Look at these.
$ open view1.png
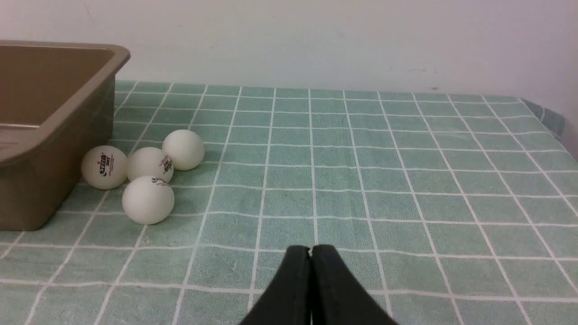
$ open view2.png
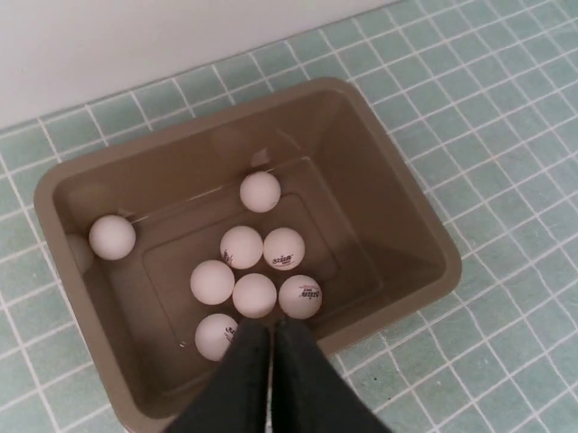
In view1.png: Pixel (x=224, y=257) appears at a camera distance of 32.4 cm.
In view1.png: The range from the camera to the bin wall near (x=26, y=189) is 31.1 cm.
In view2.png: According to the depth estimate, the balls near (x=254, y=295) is 47.4 cm from the camera.
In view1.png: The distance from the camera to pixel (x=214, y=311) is 28.6 cm.
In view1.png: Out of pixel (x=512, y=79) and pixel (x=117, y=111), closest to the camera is pixel (x=117, y=111).
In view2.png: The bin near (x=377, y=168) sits 51.5 cm from the camera.
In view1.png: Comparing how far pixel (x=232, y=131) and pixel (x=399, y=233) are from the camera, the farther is pixel (x=232, y=131).
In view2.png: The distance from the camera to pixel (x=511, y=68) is 72.7 cm.
